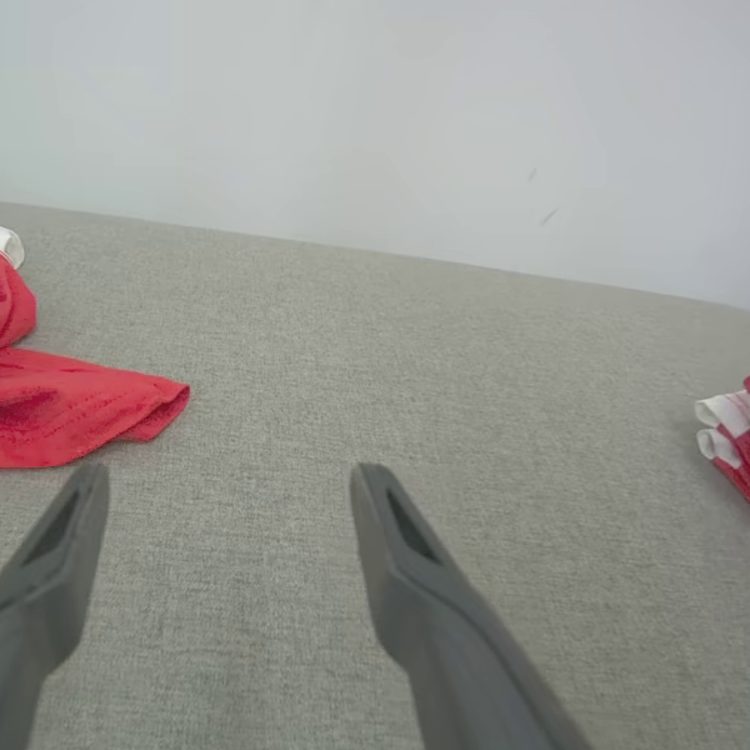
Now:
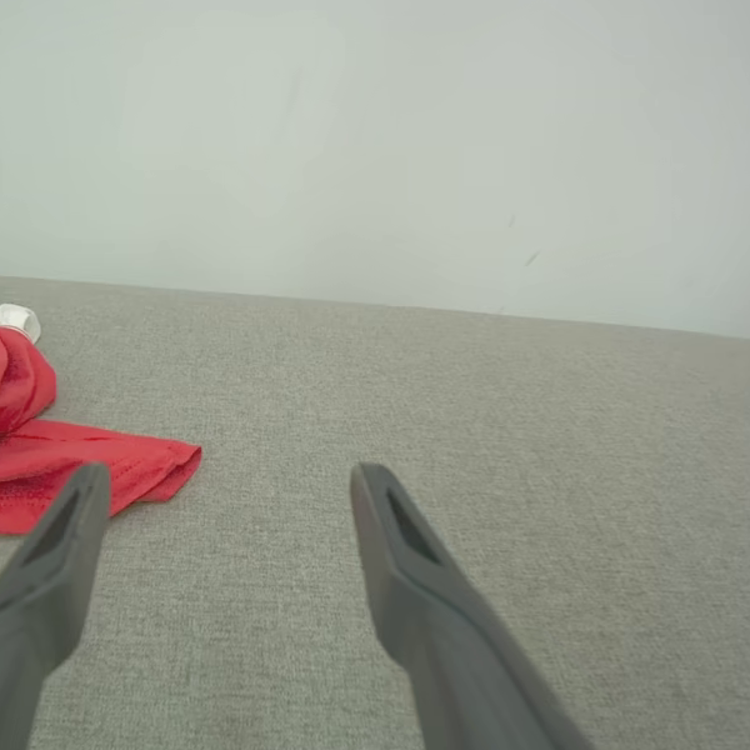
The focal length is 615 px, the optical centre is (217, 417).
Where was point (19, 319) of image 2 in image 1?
[0, 240]
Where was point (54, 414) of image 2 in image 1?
[32, 343]
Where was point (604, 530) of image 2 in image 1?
[614, 497]
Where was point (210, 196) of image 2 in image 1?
[215, 128]
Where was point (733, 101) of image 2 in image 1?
out of view
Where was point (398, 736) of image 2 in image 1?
[384, 703]
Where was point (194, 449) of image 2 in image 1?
[182, 388]
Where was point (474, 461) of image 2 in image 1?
[481, 418]
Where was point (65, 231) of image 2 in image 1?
[60, 159]
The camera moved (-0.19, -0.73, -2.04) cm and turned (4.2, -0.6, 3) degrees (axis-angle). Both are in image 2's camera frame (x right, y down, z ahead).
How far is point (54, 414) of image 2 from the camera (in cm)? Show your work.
In image 1: (32, 343)
Lens distortion: small
Corrected for the turn = (32, 343) rotated by (-4.2, 0.6, -3) degrees = (38, 398)
Parallax in x = 38 - 54 = -16 px
Pixels from centre = 38 - 217 = -179 px
Depth = (focal length × move right - pixels from centre × move ahead) / parallax = (615 × (-0.19) - (-179) × (-2.04)) / (-16) = (-116.85 - 365.16) / (-16) = -482.01 / (-16) = 30.1 cm
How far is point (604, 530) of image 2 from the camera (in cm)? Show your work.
In image 1: (614, 497)
Lens distortion: small
Corrected for the turn = (614, 497) rotated by (-4.2, 0.6, -3) degrees = (633, 522)
Parallax in x = 633 - 604 = 29 px
Pixels from centre = 633 - 217 = 416 px
Depth = (focal length × move right - pixels from centre × move ahead) / parallax = (615 × (-0.19) - 416 × (-2.04)) / 29 = (-116.85 - (-848.64)) / 29 = 731.79 / 29 = 25.2 cm
